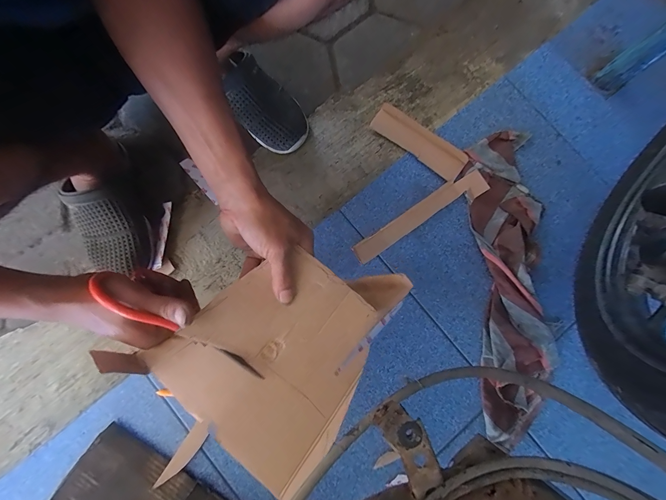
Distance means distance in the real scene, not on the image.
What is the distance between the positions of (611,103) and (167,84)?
758 millimetres

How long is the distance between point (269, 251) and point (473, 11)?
74.9 centimetres

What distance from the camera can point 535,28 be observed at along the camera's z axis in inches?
24.48

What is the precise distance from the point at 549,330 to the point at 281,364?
443 mm

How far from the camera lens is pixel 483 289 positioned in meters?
0.50

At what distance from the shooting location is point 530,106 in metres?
0.56

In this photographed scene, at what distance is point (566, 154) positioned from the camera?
0.55 m

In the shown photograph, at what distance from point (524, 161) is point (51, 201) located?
85.0cm

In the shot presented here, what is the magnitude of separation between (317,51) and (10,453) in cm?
84.7

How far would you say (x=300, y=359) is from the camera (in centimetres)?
31.5

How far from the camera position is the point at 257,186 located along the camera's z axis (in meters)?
0.30

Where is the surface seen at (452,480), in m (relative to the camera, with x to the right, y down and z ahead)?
(0.090, 0.173, 0.223)

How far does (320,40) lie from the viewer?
0.60 m

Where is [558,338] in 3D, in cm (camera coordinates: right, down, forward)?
(37.1, 14.5, 49.0)

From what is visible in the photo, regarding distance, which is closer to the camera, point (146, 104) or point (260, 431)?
point (260, 431)

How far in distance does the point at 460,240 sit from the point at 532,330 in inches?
7.10

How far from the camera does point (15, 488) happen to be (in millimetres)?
434

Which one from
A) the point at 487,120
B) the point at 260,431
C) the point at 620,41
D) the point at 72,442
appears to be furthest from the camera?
the point at 620,41

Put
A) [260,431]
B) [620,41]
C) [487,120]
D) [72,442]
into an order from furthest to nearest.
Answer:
[620,41]
[487,120]
[72,442]
[260,431]

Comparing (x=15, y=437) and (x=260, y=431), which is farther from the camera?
(x=15, y=437)

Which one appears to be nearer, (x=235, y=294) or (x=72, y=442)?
(x=235, y=294)

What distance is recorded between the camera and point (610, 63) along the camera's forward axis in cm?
54.5

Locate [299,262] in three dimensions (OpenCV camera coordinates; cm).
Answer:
(-3.7, 1.4, 33.1)
